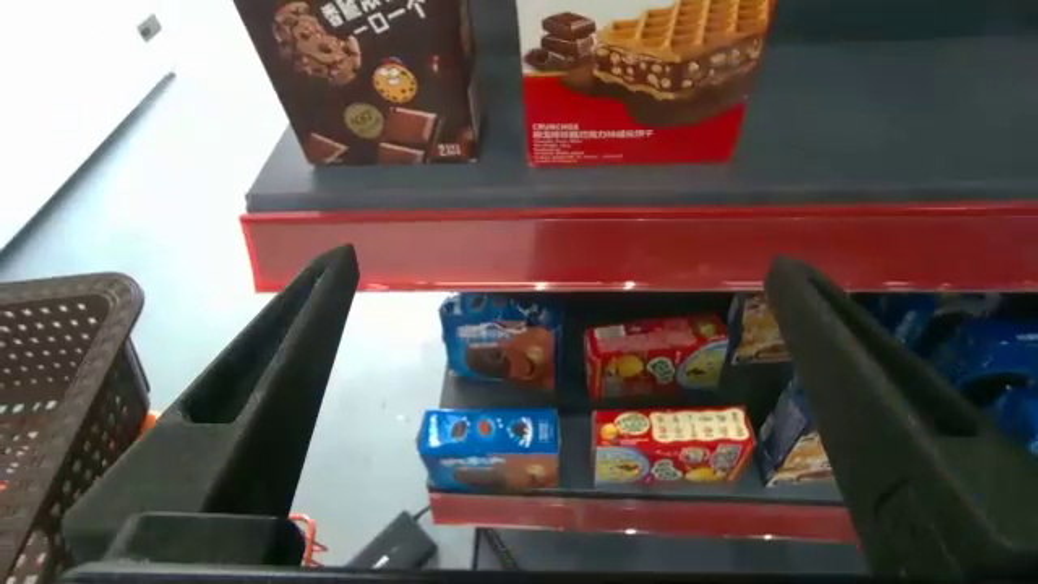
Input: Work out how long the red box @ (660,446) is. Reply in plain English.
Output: Best guess, 146 mm.
